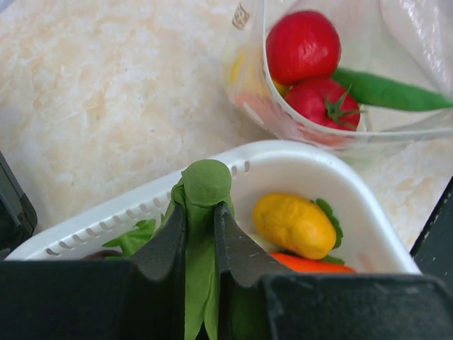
Fingers open to 1 cm. Is the long green pod narrow enough for them?
=> no
Which way, up or down in the image, would the long green pod have to slide to end up at the white basket at pixel 274,166?
=> down
To bring the white basket at pixel 274,166 to the long green pod, is the motion to the right or to the left in the image?
=> right
